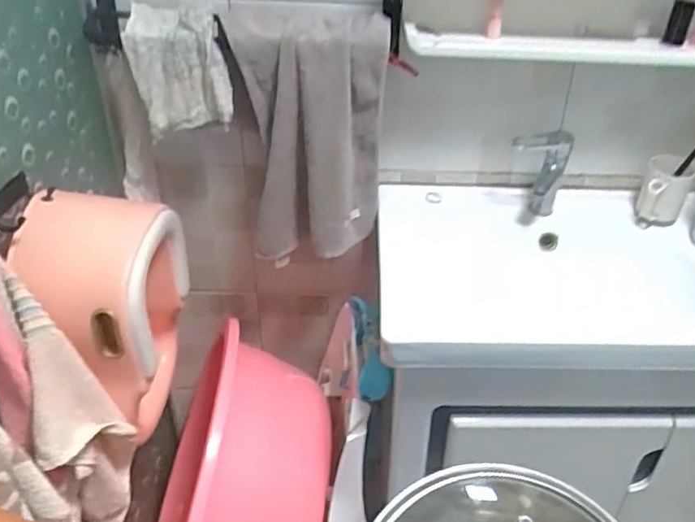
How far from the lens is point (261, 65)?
3.008ft

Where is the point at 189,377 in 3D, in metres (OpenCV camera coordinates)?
(-0.372, 0.276, 1.424)

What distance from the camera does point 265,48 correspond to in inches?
35.67

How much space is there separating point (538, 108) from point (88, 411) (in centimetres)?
90.5

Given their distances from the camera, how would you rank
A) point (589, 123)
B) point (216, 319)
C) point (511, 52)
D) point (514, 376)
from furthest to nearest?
point (216, 319) > point (589, 123) > point (511, 52) > point (514, 376)

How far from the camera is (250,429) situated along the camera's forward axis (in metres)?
1.077

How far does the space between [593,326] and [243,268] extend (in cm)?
77.4

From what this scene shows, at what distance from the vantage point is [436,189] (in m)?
1.146

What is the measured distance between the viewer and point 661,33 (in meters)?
0.952

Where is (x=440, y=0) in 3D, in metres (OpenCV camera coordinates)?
(0.163, -0.456, 1.023)

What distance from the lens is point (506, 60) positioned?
96.8 cm

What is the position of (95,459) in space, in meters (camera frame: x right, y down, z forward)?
(-0.350, 0.277, 0.848)

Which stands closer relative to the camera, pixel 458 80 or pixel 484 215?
pixel 458 80

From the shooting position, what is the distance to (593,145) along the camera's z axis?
1.139m

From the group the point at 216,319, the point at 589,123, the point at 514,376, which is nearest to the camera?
the point at 514,376

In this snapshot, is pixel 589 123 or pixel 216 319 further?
pixel 216 319

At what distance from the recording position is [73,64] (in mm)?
1028

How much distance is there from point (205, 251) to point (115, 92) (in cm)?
39.4

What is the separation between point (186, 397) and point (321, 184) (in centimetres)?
74.2

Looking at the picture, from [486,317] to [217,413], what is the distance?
0.553 m

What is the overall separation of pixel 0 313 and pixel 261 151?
58.8 centimetres

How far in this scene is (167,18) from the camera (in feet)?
3.285

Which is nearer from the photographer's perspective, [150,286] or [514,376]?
[514,376]
